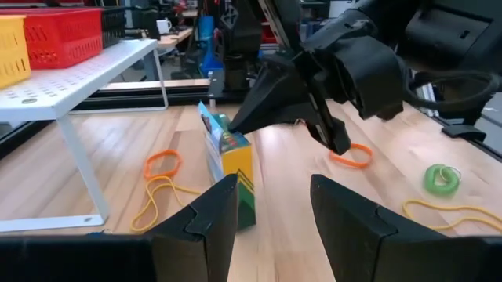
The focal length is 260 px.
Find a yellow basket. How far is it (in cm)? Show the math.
Pixel: (14, 61)
Edge pixels: (15, 16), (15, 82)
Span in pixels = 82 - 16 = 66 px
Real span ≈ 6.1 cm
Distance = focal length × real span / span in pixels = 260 × 6.1 / 66 = 24.0 cm
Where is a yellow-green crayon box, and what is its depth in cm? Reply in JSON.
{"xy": [229, 152], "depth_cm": 20.5}
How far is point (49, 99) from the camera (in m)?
0.21
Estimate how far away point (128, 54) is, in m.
0.36
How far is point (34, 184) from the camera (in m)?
0.33
